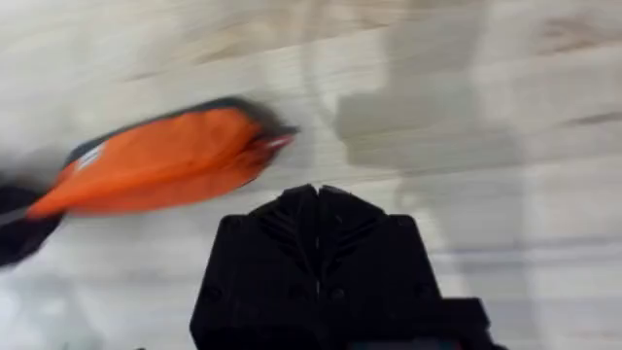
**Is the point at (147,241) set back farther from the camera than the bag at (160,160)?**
Yes.

